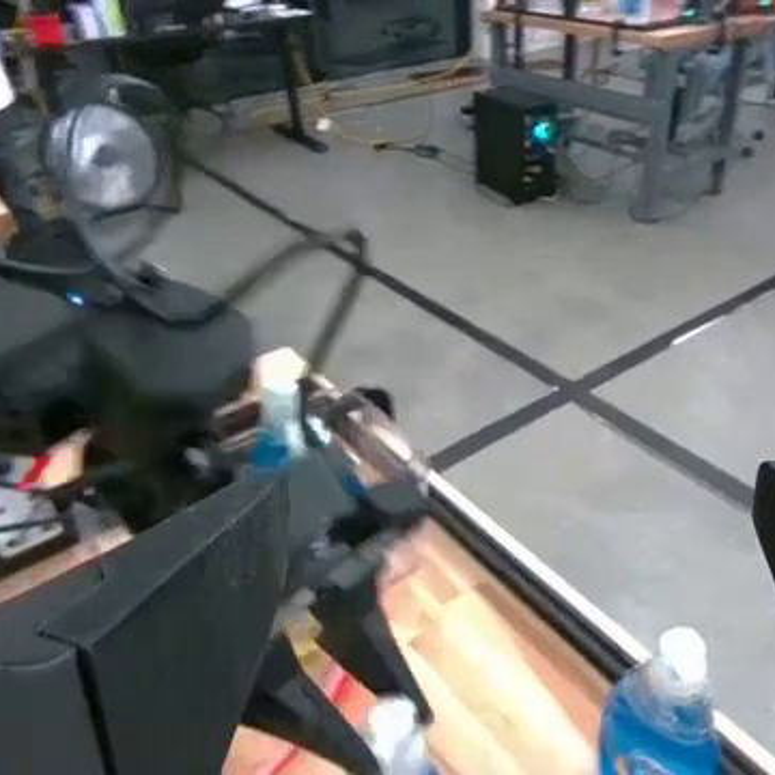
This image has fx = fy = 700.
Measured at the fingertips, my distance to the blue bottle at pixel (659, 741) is 35 centimeters.
